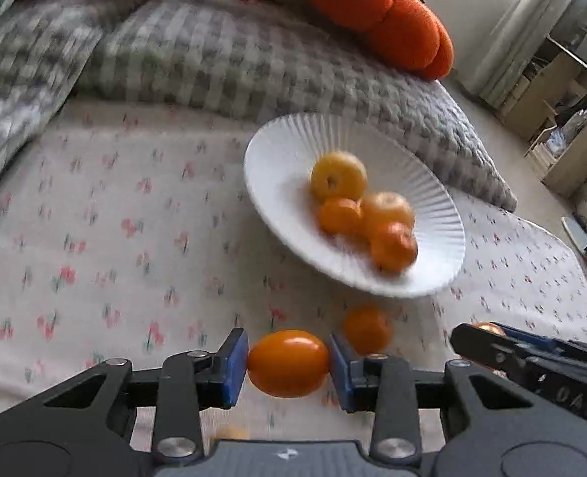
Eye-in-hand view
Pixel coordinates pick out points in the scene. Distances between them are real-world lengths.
**What distance is there between the spot at (290,274) and the spot at (571,374)?**
about 8.3 in

**What's the camera's distance to the spot at (571,374)?**
about 4.4 in

**The spot at (290,274) — depth?**
about 11.3 in

**I need to know which is nearer the camera, the spot at (173,342) or the spot at (186,247).**
the spot at (173,342)

**Which is nearer to the camera, would you say: the spot at (292,94) or the spot at (383,338)?**
the spot at (383,338)

**So how far away from us is the spot at (487,86) in this picture?**
about 80.0 in

**For the log: distance between the spot at (383,338) and the spot at (292,94)?**
about 10.7 in

